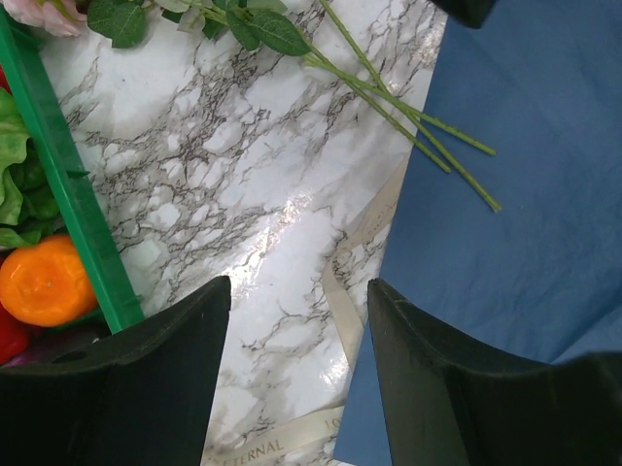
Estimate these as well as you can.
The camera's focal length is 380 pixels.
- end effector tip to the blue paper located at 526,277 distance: 28.7 centimetres
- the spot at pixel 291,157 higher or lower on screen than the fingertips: higher
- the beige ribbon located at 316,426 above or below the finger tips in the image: below
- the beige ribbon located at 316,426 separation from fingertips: 27.9 centimetres
